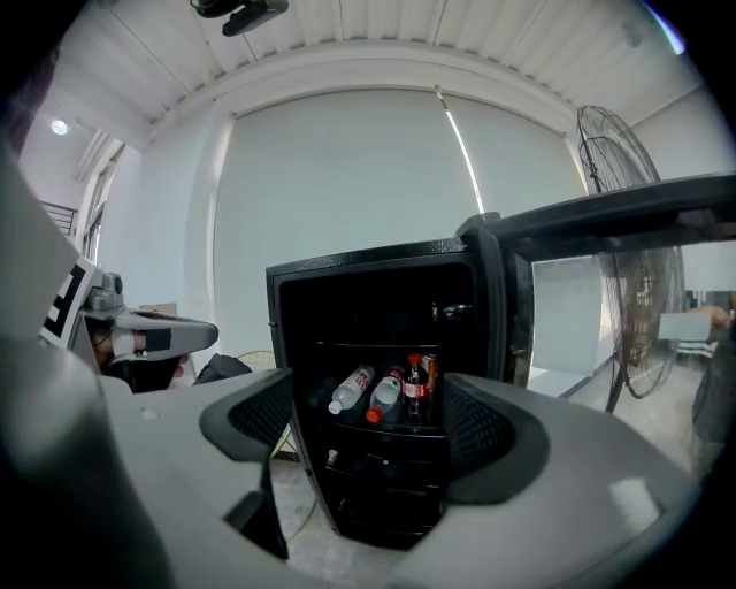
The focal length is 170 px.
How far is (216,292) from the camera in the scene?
957 mm

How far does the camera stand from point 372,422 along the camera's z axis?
35.3 cm

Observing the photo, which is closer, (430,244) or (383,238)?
(430,244)

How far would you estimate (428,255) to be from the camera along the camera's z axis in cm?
22.2

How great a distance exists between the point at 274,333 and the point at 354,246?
0.687m

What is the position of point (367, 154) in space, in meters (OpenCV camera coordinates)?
(0.022, -0.803, 0.899)

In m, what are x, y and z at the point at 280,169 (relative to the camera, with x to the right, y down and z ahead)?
(-0.532, -0.751, 0.917)

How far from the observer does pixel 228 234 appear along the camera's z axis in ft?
3.094

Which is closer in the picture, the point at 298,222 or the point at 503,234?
the point at 503,234

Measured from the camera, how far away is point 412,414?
1.175 feet

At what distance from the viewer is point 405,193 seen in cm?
89.8

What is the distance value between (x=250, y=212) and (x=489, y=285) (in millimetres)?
1243

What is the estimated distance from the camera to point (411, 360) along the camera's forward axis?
0.372m

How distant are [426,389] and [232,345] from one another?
118.9 cm

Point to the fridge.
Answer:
[380,484]

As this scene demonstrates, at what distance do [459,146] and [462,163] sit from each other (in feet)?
0.493

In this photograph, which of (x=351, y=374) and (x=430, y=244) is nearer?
(x=430, y=244)

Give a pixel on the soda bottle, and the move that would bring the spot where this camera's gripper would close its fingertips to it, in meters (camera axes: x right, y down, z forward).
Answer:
[414, 392], offset (0.122, 0.185, 0.243)

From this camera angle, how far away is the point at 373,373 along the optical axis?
55.5 centimetres
